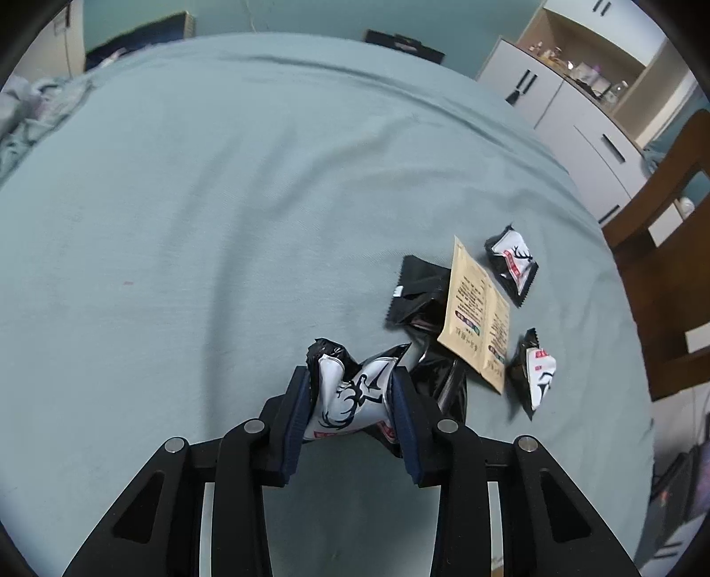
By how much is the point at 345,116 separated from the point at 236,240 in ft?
0.648

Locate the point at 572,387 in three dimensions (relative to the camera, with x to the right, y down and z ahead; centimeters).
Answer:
(21.2, 8.1, 19.1)

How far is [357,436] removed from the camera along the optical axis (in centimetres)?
13.8

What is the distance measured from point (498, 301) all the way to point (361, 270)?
0.106m

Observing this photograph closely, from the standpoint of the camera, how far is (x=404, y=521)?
12.3cm

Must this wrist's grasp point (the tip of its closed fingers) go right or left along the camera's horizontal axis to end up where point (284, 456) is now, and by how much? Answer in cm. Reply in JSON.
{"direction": "left", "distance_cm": 1.9}

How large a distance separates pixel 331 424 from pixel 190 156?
233 mm

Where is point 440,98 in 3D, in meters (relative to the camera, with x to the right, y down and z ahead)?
(0.148, -0.342, 0.346)

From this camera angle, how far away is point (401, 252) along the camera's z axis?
192mm

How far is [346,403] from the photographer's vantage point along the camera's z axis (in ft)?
0.364

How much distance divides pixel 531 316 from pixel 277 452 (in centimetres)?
23.1

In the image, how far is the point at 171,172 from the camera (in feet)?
0.560

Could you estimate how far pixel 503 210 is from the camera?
0.836ft

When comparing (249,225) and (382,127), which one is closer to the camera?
(249,225)

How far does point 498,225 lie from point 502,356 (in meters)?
0.140

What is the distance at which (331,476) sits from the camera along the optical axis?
0.412ft

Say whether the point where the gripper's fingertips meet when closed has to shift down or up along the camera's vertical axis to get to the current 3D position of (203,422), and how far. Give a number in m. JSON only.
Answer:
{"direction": "down", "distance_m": 0.028}

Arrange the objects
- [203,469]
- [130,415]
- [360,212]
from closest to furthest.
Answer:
[203,469] < [130,415] < [360,212]

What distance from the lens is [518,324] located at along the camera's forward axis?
0.199 m

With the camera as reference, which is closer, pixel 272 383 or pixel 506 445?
pixel 506 445

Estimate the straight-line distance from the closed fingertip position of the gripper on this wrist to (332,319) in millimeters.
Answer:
40

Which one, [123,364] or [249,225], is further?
[249,225]

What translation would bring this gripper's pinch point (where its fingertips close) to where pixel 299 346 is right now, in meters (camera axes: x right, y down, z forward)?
(-0.029, -0.010, 0.018)

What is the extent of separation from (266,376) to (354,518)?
0.315ft

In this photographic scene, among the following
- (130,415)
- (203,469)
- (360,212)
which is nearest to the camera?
(203,469)

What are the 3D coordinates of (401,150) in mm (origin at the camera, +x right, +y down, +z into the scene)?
(50, -157, 247)

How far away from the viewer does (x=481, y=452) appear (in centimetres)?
6.2
